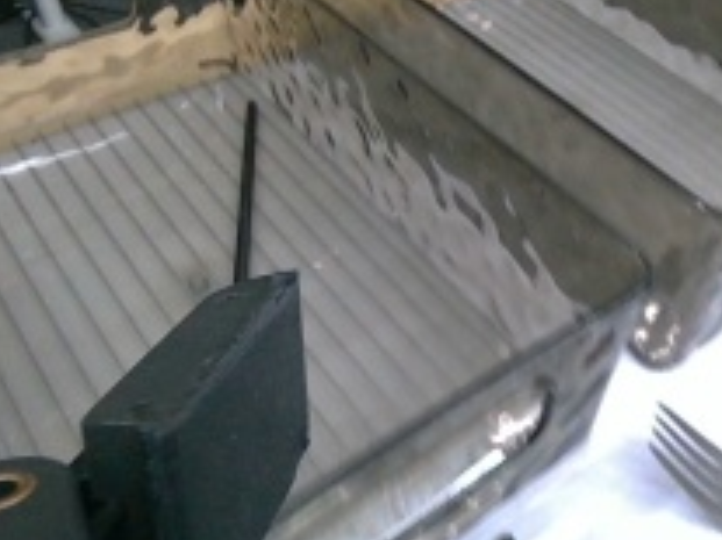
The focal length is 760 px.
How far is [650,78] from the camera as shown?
367 mm

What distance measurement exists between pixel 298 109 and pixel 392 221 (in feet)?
0.23

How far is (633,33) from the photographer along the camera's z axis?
1.275ft

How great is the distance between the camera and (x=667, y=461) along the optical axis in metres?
0.21

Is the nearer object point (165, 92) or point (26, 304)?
point (26, 304)

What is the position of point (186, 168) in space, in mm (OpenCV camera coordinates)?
(-69, -41, 329)

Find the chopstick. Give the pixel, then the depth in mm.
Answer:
(249, 193), 314 mm

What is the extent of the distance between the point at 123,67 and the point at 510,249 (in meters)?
0.21

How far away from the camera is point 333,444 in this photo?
24.0cm

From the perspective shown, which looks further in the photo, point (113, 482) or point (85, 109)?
point (85, 109)

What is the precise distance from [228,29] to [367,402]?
20.0 cm

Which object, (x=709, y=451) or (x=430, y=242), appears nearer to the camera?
(x=709, y=451)

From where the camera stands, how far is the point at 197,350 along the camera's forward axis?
0.268 feet

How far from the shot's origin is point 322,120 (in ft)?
1.04

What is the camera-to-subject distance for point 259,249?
0.30m

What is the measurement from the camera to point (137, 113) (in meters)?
0.35

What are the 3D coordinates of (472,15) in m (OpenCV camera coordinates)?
(0.062, -0.140, 0.411)

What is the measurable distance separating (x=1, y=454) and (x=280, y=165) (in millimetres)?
147
